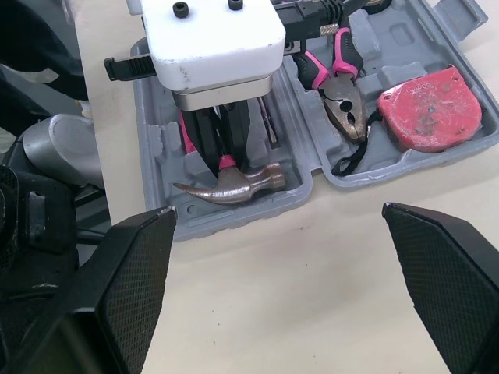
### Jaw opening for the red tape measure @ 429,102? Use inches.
2.4 inches

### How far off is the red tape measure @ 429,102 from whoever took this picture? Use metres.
Looks like 0.212 metres.

